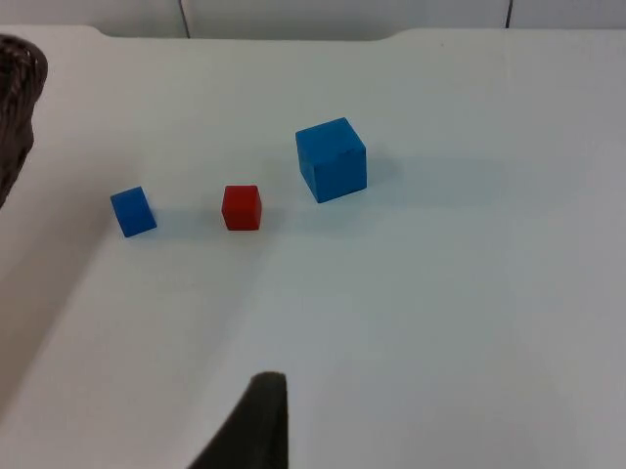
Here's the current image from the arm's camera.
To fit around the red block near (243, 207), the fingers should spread 3.5 centimetres.
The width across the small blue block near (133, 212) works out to 2.9 centimetres.
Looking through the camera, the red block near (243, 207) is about 51.2 centimetres away.
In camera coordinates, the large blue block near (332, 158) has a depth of 51.1 centimetres.
